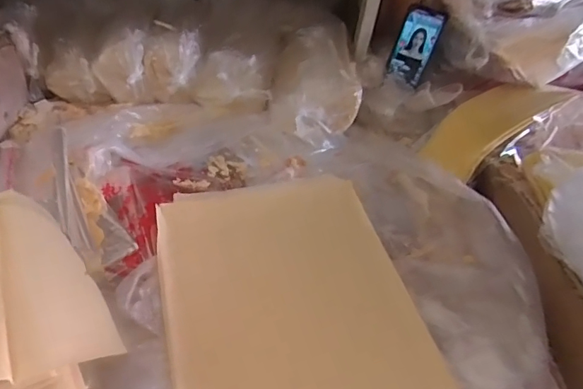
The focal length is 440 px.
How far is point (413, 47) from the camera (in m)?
0.863
